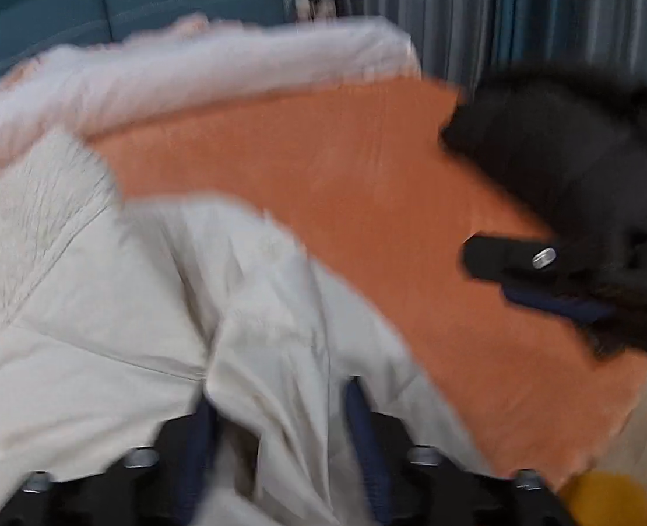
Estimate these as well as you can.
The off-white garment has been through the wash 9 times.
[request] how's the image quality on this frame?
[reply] It's soft and blurry, with fairly dim indoor light.
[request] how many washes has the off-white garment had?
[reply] 9 washes
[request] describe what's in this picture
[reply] Black gripper jaws at an off-white garment on an orange-covered bed, with a rolled white cover behind and a dark puffy item and another black gripper-like part at the right.
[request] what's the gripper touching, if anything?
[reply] Off-white jacket-like fabric between the jaws
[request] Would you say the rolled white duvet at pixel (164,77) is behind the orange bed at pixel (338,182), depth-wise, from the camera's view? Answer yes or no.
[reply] yes
